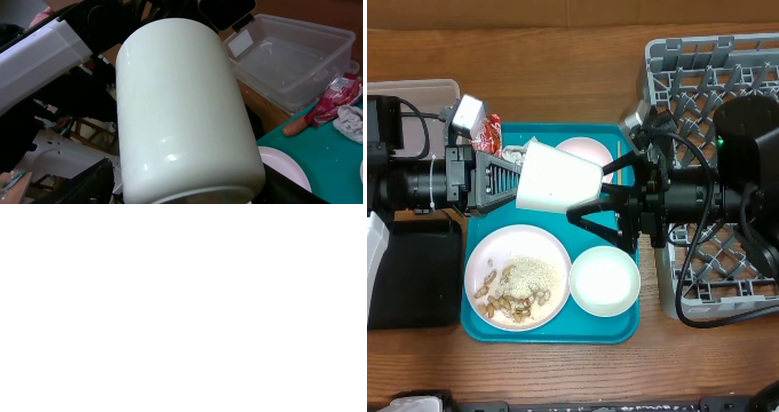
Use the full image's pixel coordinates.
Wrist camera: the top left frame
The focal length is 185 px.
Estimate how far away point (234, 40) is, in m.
0.624
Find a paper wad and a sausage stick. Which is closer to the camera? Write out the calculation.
Paper wad: pixel (352, 121), depth ~ 32.2 cm
Sausage stick: pixel (295, 127), depth ~ 39.6 cm
Comparison: 32.2 < 39.6
Answer: paper wad
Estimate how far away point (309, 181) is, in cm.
34.4
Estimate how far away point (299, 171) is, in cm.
34.5
